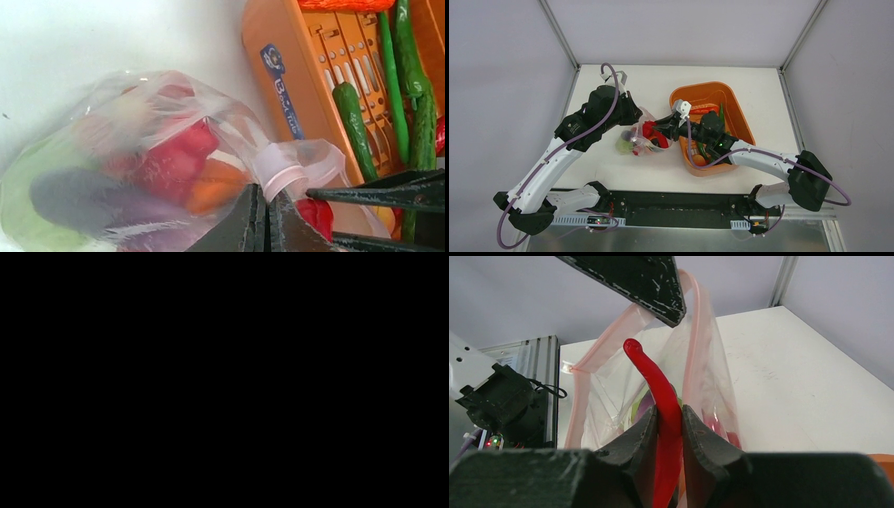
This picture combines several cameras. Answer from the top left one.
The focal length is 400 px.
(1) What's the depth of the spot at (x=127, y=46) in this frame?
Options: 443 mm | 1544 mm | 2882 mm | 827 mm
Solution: 443 mm
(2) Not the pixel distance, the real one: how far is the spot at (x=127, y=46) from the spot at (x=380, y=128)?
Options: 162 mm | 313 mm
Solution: 313 mm
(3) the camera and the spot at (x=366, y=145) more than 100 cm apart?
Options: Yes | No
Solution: No
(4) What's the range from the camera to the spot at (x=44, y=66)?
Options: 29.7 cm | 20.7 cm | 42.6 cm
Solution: 42.6 cm
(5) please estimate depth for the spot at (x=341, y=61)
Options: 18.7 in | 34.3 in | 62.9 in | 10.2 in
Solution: 18.7 in
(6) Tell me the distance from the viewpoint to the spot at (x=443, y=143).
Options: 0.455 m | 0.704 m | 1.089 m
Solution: 0.455 m
